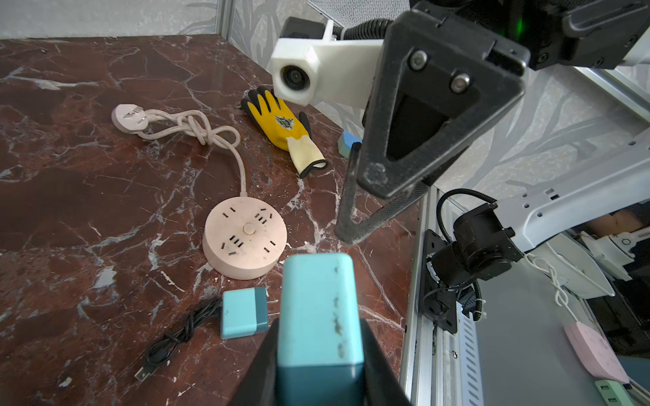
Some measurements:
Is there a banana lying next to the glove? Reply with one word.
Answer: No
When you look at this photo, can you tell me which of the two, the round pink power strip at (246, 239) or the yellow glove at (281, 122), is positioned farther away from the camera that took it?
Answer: the yellow glove
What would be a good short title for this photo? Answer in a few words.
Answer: Robot arms at a work table
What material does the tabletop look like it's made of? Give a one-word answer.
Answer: Marble
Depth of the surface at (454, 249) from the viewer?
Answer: 39.5 cm
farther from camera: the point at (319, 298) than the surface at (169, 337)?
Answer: no
